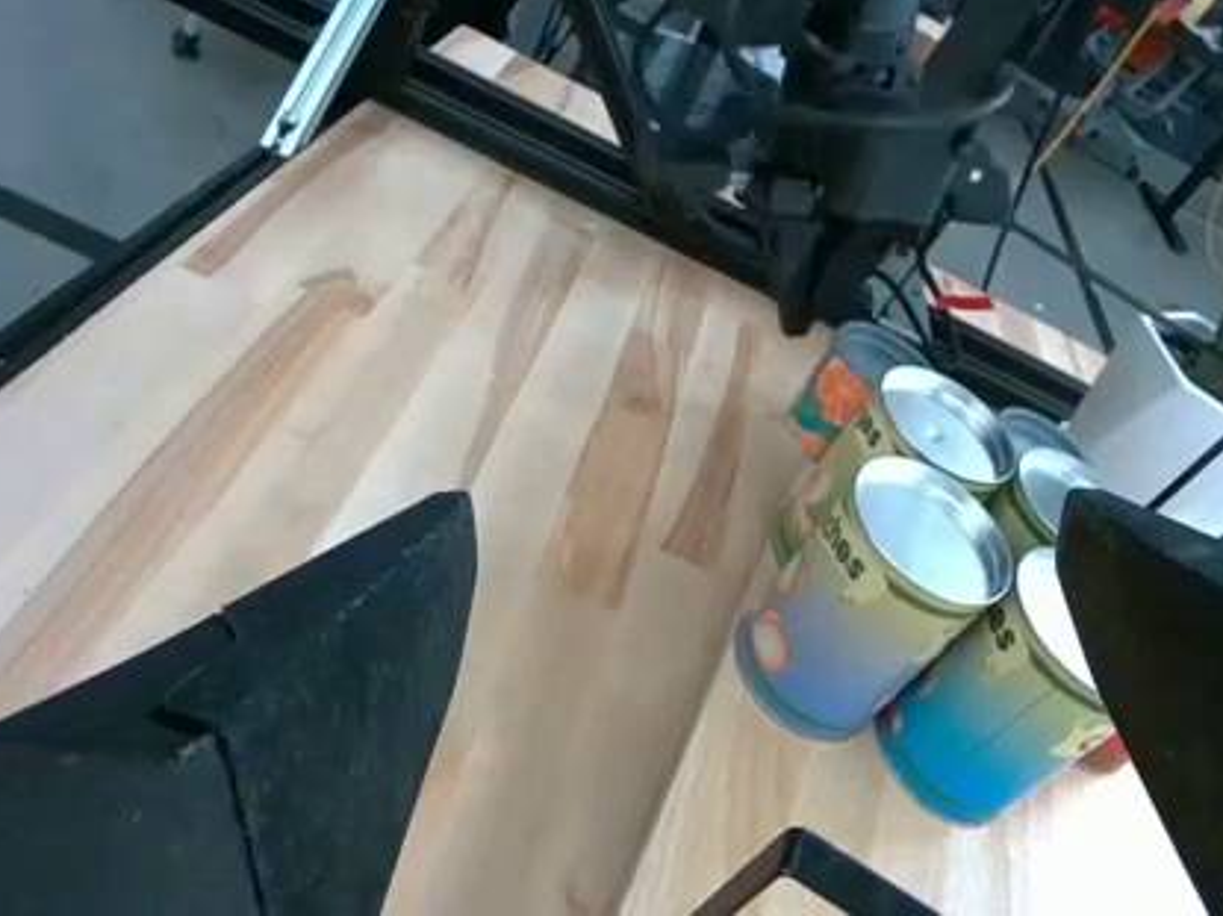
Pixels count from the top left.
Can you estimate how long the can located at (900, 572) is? 11.5 centimeters
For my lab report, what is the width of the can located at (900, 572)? 6.1 centimeters
